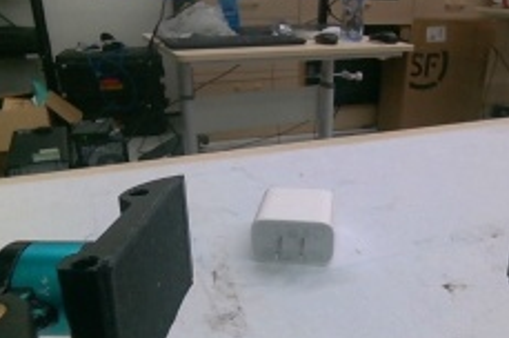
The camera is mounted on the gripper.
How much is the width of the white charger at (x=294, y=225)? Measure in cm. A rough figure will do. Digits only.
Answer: 4
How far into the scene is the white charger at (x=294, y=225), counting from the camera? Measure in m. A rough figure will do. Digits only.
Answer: 0.27
